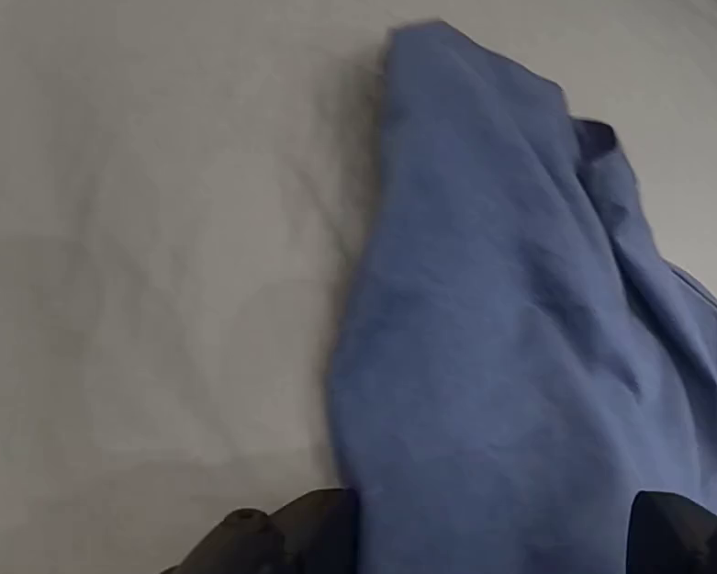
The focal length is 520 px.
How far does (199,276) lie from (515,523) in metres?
0.10

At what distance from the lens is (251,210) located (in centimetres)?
13.8

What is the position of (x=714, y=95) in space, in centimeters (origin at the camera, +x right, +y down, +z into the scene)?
(31.8, -18.0, 37.8)

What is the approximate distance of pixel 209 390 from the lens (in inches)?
4.49

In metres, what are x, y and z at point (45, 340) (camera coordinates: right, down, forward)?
(-0.069, 0.011, 0.103)

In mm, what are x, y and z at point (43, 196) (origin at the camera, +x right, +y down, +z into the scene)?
(-78, -21, 115)

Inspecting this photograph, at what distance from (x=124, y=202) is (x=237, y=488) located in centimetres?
7.2

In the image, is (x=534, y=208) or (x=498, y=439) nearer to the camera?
(x=498, y=439)

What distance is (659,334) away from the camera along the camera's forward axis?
0.538 feet

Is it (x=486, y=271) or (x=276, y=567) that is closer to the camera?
(x=276, y=567)

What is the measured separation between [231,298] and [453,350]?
5.9cm

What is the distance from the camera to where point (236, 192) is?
13.8 centimetres

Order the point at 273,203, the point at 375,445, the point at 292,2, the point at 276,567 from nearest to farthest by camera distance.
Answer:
the point at 276,567 < the point at 375,445 < the point at 273,203 < the point at 292,2

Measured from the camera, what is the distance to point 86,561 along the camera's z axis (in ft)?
0.29

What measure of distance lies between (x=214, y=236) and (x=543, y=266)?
96 mm

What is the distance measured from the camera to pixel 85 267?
11.3 cm

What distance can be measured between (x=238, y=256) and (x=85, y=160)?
0.05m

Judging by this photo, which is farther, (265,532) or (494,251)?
(494,251)

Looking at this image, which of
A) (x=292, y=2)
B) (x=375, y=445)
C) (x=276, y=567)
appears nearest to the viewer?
(x=276, y=567)

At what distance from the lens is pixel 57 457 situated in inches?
3.72

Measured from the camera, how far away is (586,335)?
0.15 meters

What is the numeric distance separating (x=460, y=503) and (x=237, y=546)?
60 millimetres

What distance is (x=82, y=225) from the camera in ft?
0.38
